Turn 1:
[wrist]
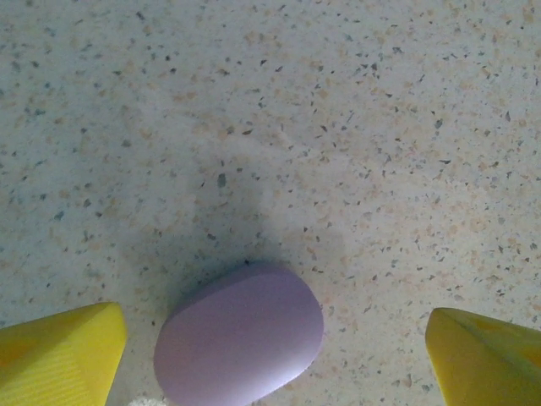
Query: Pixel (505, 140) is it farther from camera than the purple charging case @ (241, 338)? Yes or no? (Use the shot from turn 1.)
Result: yes
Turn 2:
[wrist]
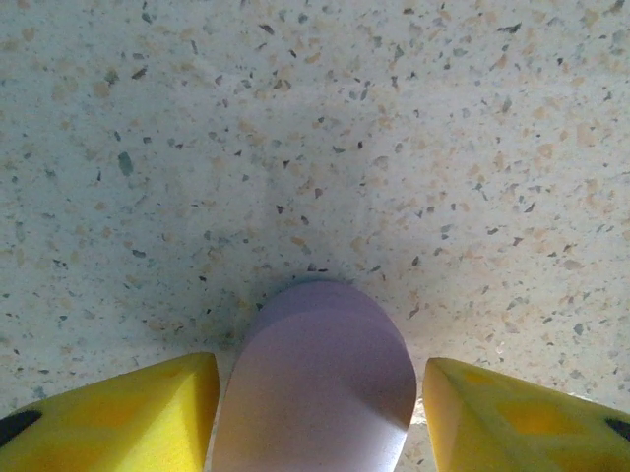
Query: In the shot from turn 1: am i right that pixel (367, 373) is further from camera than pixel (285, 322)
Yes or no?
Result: yes
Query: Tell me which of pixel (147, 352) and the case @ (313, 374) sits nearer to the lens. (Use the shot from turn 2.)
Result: Pretty sure it's the case @ (313, 374).
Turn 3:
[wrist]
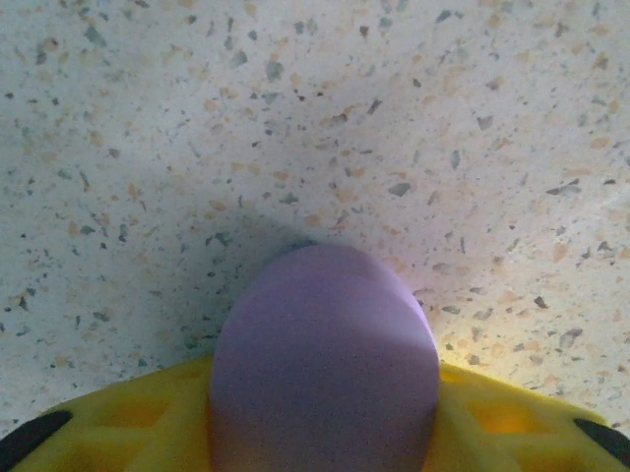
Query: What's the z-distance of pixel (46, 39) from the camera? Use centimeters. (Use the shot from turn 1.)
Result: About 11.9 centimetres.
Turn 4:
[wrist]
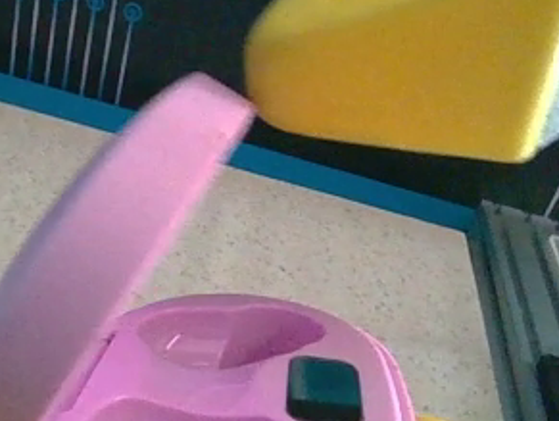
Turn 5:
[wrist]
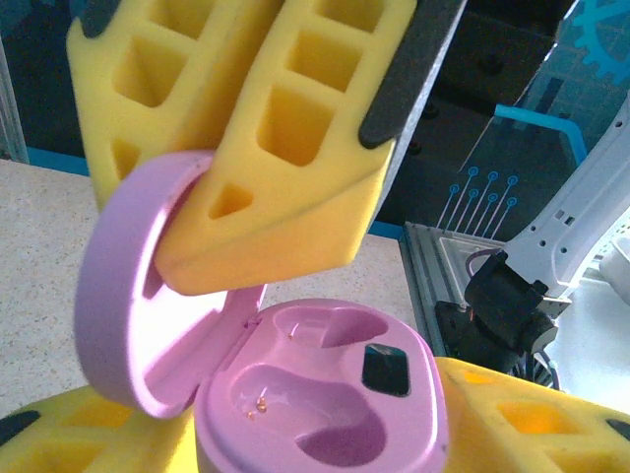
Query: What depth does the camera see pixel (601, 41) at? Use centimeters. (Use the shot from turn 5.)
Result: Looks like 54.7 centimetres.
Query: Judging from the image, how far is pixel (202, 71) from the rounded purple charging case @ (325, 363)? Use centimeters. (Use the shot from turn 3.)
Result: Around 6.0 centimetres, point to point.
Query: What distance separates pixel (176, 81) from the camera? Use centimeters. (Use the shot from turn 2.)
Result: 8.9 centimetres from the camera.
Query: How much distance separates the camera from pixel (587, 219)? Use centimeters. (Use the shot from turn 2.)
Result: Around 9.7 centimetres.
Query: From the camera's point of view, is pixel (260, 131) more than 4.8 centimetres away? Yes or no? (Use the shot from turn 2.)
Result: yes
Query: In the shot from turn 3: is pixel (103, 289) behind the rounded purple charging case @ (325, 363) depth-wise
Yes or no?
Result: yes
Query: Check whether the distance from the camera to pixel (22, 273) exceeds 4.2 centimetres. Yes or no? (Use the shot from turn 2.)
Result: yes
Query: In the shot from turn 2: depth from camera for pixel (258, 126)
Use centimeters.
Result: It's 9.1 centimetres away.
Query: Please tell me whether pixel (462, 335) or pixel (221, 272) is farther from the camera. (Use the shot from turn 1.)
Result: Looks like pixel (221, 272).
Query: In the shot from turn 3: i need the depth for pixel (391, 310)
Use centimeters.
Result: Roughly 6.0 centimetres.
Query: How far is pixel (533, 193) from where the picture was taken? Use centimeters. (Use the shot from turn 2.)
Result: It's 9.6 centimetres away.
